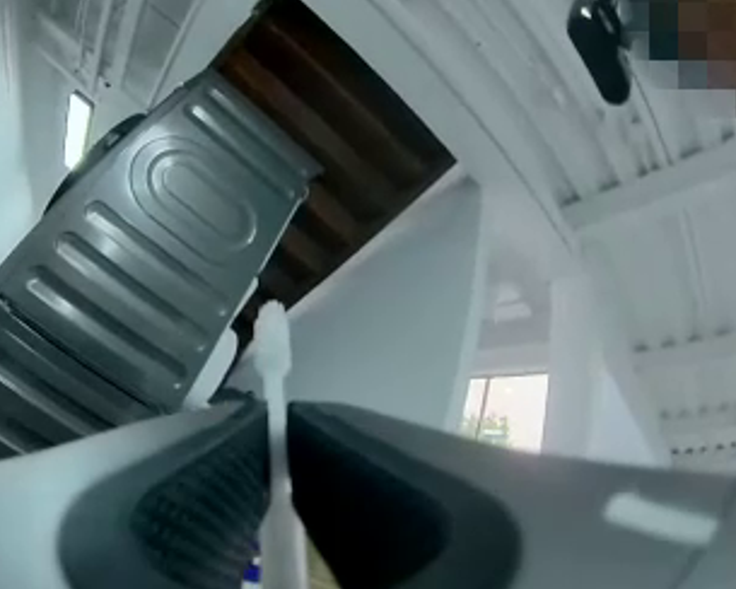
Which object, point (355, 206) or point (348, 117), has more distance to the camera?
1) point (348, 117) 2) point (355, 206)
2

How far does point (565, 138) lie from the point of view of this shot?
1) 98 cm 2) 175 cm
2

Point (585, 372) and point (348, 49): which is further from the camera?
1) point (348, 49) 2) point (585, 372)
2

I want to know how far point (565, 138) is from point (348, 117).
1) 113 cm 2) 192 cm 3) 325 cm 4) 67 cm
1

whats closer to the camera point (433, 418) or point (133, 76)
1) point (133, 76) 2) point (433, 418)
2

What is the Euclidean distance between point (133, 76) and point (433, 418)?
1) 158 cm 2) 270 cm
2

